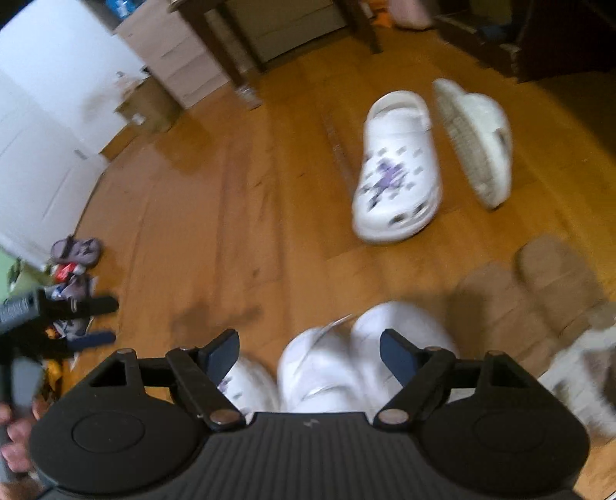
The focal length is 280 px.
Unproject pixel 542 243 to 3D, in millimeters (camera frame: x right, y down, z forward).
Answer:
(260, -27, 245)

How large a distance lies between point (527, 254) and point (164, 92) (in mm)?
1527

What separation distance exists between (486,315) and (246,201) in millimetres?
491

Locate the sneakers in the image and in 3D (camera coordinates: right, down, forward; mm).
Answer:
(346, 365), at (39, 101, 288)

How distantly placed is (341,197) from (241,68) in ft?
3.488

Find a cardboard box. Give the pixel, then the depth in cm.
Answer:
[146, 103], 102.2 cm

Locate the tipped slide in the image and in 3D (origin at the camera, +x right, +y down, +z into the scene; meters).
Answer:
(477, 142), at (0.202, -0.150, 0.279)

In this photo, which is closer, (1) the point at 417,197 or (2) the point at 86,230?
(1) the point at 417,197

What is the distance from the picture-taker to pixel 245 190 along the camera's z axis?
0.605 metres

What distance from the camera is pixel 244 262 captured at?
19.67 inches

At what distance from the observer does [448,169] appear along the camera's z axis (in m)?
0.400

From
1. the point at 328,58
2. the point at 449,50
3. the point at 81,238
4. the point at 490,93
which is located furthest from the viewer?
the point at 81,238

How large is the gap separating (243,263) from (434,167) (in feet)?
1.127

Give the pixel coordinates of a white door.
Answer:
(46, 127)

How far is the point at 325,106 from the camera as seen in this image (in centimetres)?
64.4

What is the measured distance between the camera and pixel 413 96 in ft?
1.231

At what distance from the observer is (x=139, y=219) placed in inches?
32.48

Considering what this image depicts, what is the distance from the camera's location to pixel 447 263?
33.8 cm

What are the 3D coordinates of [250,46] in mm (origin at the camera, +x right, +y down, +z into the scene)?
(-238, -899, 908)

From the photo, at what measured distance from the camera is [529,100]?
1.249 feet

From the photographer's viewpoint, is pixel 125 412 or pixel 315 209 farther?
pixel 315 209
